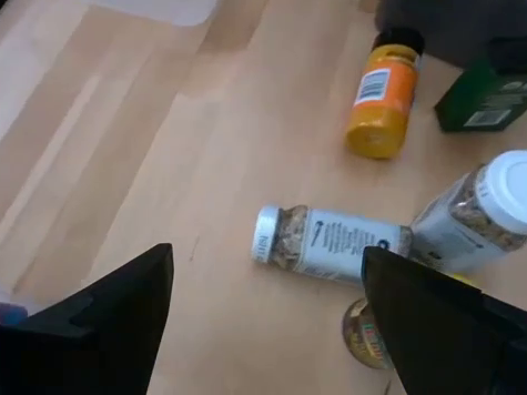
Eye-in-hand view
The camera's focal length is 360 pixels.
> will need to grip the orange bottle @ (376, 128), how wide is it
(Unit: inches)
1.7 inches
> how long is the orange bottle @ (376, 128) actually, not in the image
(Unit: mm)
119 millimetres
